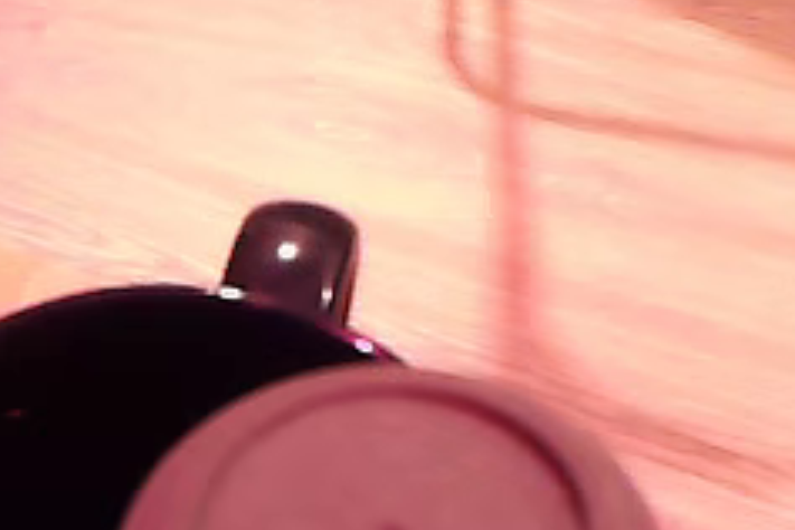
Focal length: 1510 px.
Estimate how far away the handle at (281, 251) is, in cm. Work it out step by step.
Physical size ≈ 1.7 cm
Edges: (235, 235), (355, 278)
Size in pixels = √((355 - 235)² + (278 - 235)²) = 127 px
Depth = focal length × physical size / size in pixels = 1510 × 1.7 / 127 = 20.2 cm
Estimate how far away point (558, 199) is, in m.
1.28
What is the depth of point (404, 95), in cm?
133.1
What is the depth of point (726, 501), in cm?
113.1
